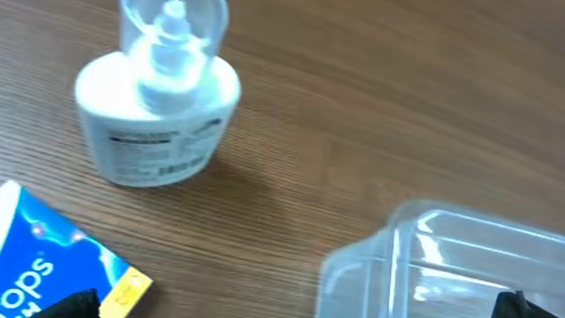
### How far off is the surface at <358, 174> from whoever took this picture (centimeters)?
28.3

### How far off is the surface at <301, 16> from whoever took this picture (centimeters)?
31.3

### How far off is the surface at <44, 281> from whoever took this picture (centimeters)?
17.8

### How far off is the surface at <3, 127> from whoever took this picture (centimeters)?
22.1

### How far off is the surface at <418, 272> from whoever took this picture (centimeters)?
27.1

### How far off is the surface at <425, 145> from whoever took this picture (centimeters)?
31.2

